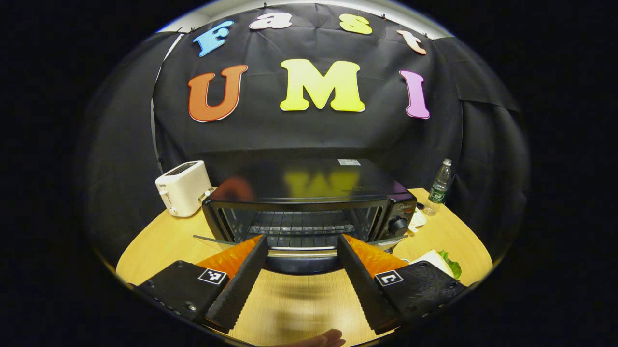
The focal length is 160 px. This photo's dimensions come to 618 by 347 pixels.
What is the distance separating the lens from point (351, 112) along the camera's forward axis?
0.54m

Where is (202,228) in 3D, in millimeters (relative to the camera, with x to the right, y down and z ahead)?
(-301, 169, 346)

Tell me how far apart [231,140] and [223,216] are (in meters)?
0.44

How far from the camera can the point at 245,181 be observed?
9.46 inches

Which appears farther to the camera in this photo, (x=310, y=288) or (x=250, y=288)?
(x=310, y=288)

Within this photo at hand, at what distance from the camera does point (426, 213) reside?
38.9 cm

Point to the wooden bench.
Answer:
(299, 303)

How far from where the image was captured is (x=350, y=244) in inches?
5.03

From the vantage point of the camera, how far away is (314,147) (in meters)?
0.57

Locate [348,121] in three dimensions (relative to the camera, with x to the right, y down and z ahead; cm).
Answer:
(16.2, -24.5, 55.0)

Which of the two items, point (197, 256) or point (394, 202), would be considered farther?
point (197, 256)

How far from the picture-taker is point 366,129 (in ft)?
1.84

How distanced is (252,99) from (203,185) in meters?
0.42

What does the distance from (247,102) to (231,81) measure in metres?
0.15

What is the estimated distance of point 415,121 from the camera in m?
0.54

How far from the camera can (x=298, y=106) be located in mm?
527

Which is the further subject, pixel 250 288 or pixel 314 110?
pixel 314 110

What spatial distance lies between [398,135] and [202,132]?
2.791 feet
